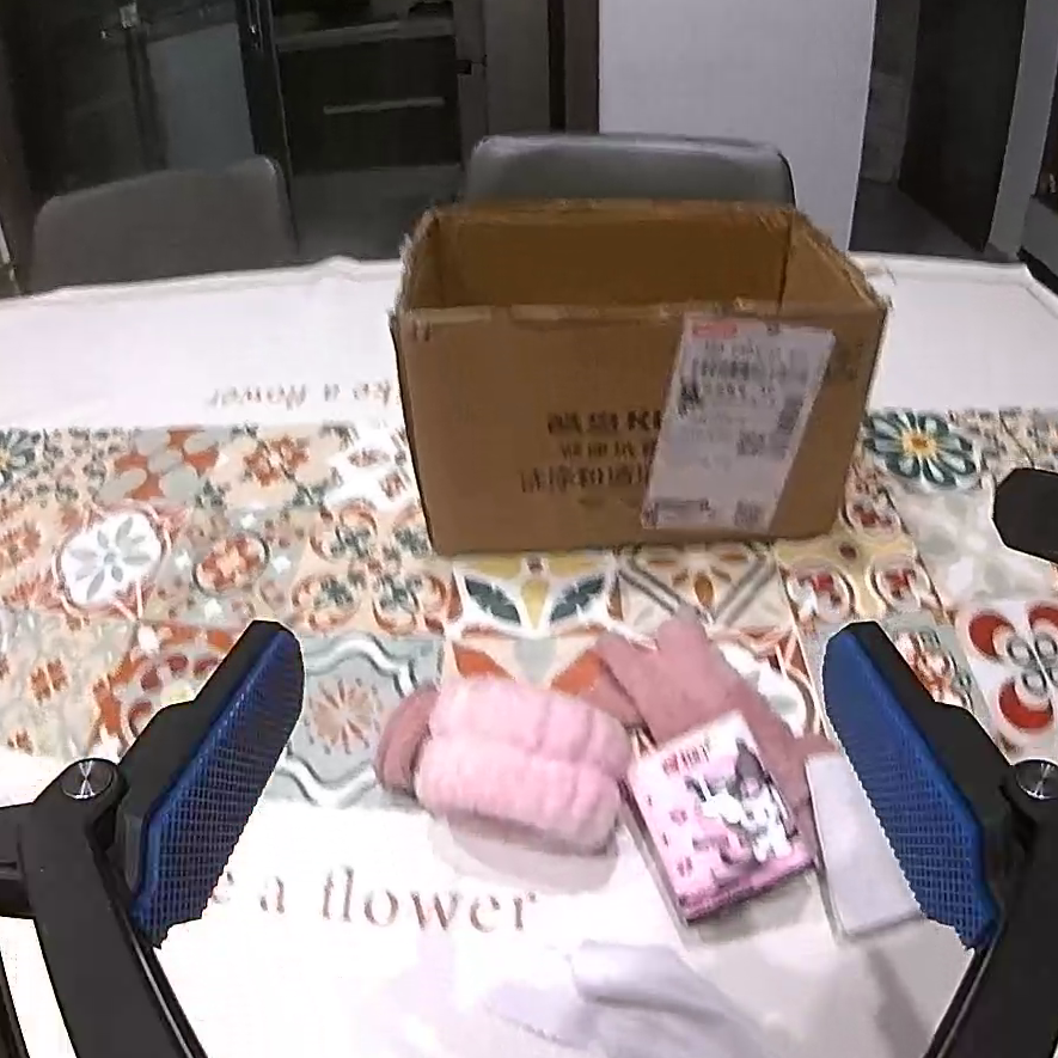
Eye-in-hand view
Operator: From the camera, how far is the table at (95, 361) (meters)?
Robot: 0.604 m from the camera.
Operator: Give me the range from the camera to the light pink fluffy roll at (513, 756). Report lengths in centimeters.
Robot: Depth: 24.2 cm.
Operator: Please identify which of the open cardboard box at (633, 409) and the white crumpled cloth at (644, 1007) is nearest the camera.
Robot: That's the white crumpled cloth.
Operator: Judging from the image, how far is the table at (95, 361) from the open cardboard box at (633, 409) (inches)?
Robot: Just about 21.7 in.
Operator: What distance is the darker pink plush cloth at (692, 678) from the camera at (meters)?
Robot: Maybe 0.317 m.
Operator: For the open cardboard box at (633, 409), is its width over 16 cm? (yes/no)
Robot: yes
